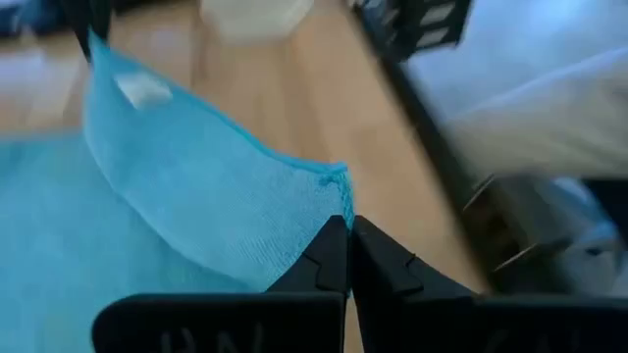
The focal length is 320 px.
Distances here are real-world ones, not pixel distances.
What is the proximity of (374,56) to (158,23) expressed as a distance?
296mm

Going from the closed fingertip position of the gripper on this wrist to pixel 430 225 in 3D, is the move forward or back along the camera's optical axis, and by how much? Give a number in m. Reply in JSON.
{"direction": "forward", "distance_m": 0.115}

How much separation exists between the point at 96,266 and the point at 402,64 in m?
0.32

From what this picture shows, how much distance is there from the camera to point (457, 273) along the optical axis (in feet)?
0.67

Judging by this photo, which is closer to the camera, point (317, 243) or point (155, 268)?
point (317, 243)

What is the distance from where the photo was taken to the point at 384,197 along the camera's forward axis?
24.1 centimetres

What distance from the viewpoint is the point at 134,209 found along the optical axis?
251 millimetres

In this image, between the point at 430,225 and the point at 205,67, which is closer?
the point at 430,225

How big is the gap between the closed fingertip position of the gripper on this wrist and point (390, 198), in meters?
0.14

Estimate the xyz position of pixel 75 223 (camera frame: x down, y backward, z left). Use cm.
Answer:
(3.5, -25.2, 19.4)

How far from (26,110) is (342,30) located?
364 millimetres

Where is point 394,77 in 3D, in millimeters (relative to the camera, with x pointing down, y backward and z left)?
(-100, -311, -76)

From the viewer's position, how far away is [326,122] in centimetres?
28.9

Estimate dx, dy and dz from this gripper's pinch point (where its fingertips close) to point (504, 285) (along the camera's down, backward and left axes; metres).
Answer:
(0.046, -0.082, -0.104)

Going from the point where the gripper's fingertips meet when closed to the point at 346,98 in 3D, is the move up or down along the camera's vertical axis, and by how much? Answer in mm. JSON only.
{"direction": "up", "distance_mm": 96}

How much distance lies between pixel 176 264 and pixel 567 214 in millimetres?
243

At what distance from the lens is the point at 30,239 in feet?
0.81

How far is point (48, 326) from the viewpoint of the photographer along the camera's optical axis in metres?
0.21

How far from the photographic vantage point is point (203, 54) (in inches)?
14.49

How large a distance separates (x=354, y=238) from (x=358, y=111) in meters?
0.22

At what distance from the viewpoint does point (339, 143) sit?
0.27 metres

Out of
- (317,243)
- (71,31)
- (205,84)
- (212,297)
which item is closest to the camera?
(212,297)

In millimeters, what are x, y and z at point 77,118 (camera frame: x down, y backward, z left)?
(-65, -332, 253)

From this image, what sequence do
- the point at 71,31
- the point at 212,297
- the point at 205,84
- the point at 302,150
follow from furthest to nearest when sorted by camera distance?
1. the point at 71,31
2. the point at 205,84
3. the point at 302,150
4. the point at 212,297

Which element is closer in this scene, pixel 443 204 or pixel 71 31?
pixel 443 204

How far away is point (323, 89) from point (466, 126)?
136 millimetres

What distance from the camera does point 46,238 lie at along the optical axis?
0.25 m
